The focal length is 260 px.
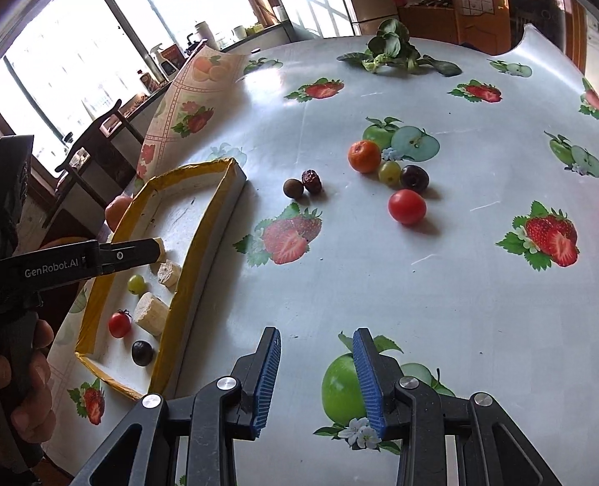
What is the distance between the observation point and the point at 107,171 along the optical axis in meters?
0.971

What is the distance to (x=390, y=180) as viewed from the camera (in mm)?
233

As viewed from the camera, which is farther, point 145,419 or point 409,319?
point 409,319

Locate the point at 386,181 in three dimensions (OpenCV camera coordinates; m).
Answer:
(0.084, -0.061, 0.235)

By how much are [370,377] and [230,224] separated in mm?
244

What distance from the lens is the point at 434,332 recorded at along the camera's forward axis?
14.8 centimetres

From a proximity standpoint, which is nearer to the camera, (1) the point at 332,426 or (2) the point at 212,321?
(1) the point at 332,426

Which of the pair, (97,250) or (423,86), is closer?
(97,250)

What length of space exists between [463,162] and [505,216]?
0.080 meters

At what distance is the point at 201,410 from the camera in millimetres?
60

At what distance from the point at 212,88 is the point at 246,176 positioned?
0.302 m

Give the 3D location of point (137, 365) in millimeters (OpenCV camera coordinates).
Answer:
(-171, 121, 206)

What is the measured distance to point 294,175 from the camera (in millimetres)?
299

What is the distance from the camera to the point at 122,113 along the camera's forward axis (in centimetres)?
99.4

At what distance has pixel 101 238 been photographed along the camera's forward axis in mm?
542

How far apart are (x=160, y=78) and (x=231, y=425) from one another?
1.585 metres

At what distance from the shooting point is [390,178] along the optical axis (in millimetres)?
232

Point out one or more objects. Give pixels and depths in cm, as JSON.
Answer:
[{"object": "cherry tomato", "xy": [119, 324], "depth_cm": 24.0}, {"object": "green grape", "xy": [389, 173], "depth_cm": 23.1}, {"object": "brown fruit", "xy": [293, 188], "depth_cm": 26.4}, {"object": "dark fruit", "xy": [414, 178], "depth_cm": 21.4}, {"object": "yellow-rimmed tray", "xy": [207, 228], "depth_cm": 25.2}]
